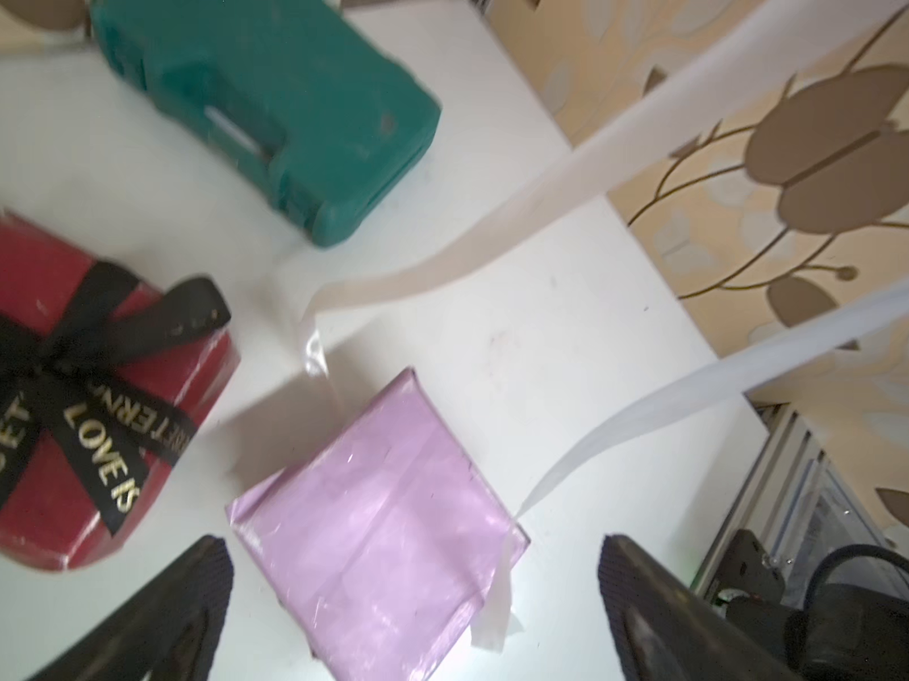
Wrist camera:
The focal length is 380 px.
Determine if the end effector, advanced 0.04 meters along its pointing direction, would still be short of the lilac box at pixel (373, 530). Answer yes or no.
Yes
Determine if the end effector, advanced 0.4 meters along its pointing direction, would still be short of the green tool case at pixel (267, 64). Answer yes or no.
No
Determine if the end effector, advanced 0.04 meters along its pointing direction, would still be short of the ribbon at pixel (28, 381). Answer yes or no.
Yes
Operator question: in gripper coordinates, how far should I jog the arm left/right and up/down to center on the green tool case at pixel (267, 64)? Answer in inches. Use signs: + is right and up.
(-4.9, 5.4)
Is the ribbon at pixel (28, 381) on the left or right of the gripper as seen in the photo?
left
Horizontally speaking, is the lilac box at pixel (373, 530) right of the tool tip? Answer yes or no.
No
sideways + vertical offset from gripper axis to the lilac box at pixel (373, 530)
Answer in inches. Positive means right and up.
(-1.0, -4.2)
